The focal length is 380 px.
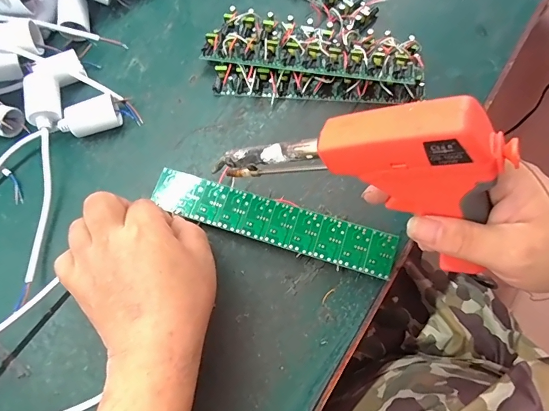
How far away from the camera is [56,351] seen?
0.301 m

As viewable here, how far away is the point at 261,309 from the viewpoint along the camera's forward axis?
12.09 inches

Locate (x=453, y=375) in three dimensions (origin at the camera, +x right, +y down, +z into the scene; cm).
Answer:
(15.9, 15.2, 33.9)

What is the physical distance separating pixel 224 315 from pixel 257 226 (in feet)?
0.248

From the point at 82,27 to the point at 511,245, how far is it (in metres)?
0.427

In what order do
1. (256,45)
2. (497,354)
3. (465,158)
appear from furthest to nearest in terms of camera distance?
(497,354) > (256,45) > (465,158)

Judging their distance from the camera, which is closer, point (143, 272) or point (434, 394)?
point (143, 272)

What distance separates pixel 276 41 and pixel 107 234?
24.1 centimetres

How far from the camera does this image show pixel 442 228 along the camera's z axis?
22.2cm

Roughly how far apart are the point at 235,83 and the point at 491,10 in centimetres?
28.2

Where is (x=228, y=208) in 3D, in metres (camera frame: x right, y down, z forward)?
(-0.038, 0.003, 0.319)

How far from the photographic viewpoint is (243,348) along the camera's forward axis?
299 millimetres

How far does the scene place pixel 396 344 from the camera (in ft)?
1.390

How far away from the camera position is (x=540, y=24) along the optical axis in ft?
3.818

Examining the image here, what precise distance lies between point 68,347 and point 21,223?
4.74 inches

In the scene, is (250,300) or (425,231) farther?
(250,300)

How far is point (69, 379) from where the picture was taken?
0.967 ft

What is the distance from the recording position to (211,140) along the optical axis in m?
0.360

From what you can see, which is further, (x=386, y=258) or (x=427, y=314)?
(x=427, y=314)

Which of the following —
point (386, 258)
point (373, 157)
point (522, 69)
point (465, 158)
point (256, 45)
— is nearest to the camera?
point (465, 158)

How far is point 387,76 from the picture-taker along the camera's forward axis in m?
0.346

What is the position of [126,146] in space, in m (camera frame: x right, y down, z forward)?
(-0.141, -0.056, 0.363)
